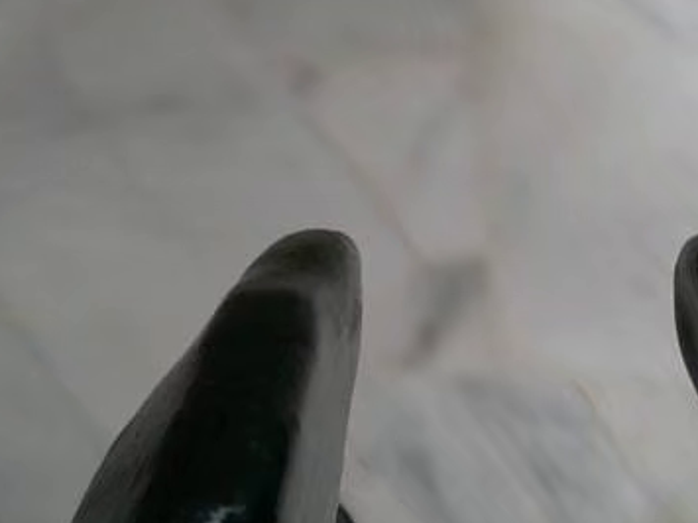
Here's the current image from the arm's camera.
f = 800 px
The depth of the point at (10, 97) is 89.6 cm.
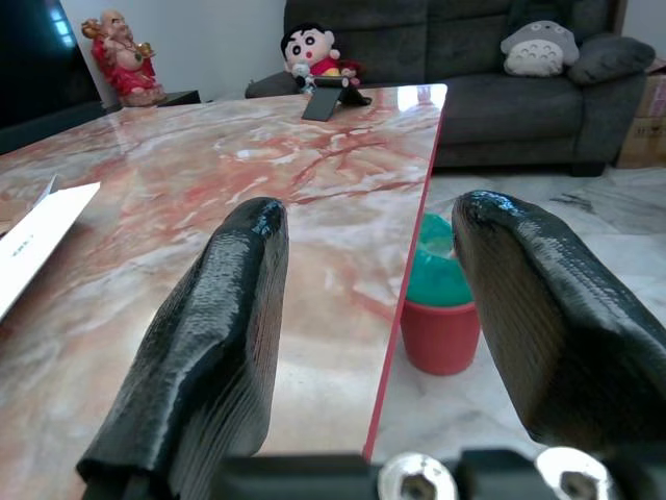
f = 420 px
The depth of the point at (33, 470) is 22.5 cm.
